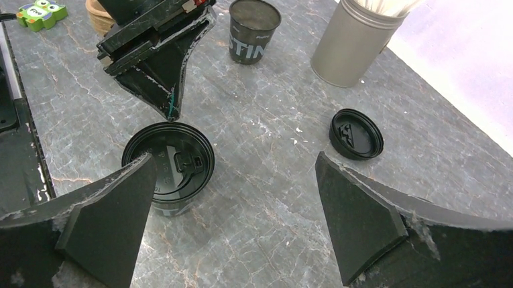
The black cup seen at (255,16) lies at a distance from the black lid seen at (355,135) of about 27.2 centimeters.
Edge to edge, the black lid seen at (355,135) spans 9.0 centimeters.
